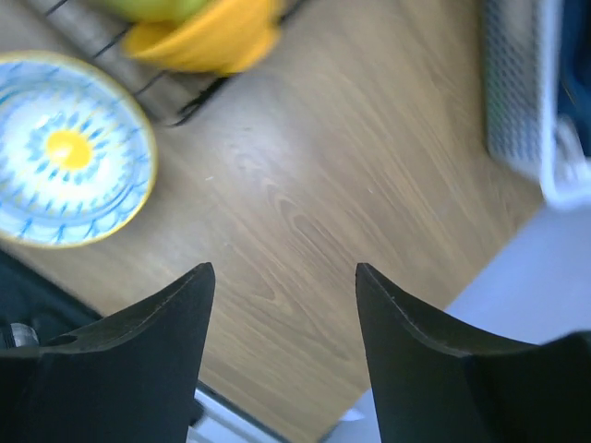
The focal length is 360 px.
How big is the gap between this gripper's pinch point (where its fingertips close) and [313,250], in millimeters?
238

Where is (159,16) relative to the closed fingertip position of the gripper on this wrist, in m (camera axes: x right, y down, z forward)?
(-0.077, -0.144, 0.066)

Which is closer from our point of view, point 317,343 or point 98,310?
point 98,310

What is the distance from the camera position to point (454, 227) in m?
0.45

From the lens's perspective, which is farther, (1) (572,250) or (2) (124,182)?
(1) (572,250)

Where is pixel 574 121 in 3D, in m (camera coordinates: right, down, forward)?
(0.250, -0.092, 0.324)

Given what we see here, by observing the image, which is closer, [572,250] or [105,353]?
[105,353]

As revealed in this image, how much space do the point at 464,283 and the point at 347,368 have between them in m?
0.19

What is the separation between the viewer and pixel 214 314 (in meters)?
0.36

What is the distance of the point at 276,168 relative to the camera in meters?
0.35

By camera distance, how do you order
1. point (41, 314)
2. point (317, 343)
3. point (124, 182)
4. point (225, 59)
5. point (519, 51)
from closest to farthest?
point (225, 59) → point (124, 182) → point (41, 314) → point (519, 51) → point (317, 343)

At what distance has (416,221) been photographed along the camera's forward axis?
42.4cm

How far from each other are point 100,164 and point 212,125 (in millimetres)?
97

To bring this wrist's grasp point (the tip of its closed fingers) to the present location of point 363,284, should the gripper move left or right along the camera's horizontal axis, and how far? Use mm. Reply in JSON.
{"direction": "right", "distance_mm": 30}

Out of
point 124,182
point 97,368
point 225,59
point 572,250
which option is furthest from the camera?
point 572,250

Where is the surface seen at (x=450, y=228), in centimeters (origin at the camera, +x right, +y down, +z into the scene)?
(18.7, 0.6, 44.4)

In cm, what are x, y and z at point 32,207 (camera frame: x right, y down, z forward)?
(-19.2, -1.2, 26.0)

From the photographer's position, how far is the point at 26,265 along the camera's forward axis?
0.30 m

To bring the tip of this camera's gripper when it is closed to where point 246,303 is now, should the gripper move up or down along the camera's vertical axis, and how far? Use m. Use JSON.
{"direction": "down", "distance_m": 0.062}

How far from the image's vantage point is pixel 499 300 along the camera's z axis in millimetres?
471

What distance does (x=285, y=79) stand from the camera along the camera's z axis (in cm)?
33.1

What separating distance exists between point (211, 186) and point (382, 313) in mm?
258

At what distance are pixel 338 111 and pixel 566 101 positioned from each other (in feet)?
0.64

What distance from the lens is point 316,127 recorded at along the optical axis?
0.35 metres

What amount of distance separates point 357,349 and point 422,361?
0.39 meters

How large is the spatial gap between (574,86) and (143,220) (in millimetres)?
379

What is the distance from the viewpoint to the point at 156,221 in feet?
1.06
